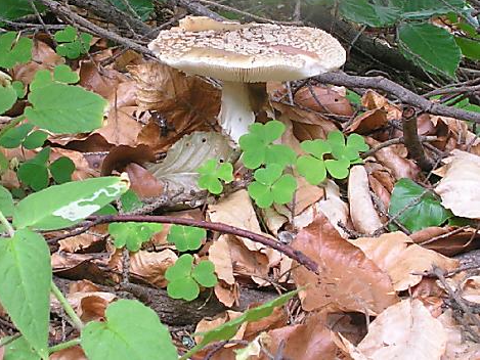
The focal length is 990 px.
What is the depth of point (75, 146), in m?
0.643
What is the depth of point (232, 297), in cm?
51.0
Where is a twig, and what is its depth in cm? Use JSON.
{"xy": [413, 139], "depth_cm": 61.9}
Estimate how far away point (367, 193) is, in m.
0.596
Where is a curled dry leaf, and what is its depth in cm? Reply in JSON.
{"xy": [339, 273], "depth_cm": 50.4}
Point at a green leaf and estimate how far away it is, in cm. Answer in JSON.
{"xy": [68, 203], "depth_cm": 39.0}
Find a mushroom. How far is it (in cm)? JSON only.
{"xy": [245, 59], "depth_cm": 58.2}
